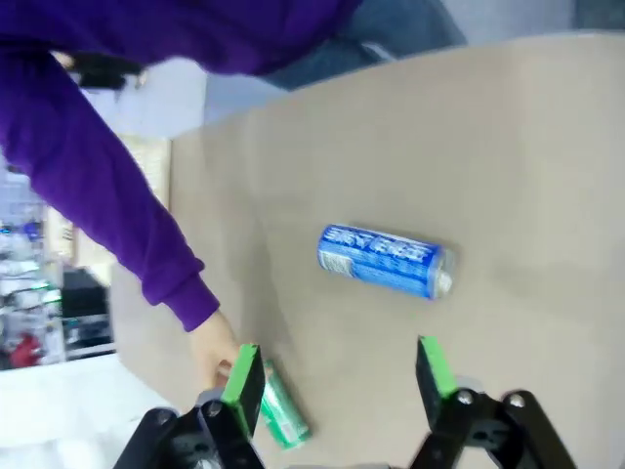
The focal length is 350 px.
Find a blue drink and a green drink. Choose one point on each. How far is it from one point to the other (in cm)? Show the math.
Blue drink: at (383, 260), depth ≈ 31.3 cm
Green drink: at (282, 416), depth ≈ 41.7 cm
Gap in the image plane ≈ 23.2 cm
Depth gap = 41.7 − 31.3 = 10.4 cm
Straight-line distance = √(gap in the image plane² + depth gap²) = √(23.2² + 10.4²) = 25.4 cm
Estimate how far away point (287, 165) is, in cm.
44.2
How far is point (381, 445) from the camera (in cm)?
37.0
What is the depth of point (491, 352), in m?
0.29
